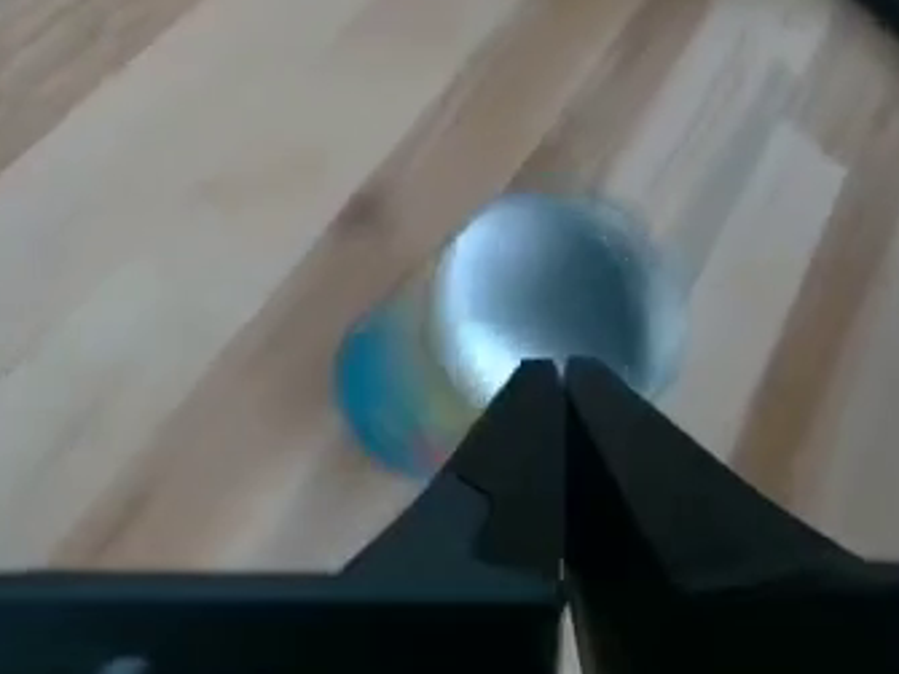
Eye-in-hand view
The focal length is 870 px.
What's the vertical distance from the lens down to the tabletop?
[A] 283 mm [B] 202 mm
A
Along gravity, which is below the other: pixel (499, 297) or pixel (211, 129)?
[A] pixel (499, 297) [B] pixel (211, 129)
B
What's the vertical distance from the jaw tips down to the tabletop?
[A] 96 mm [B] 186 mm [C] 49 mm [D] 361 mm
B
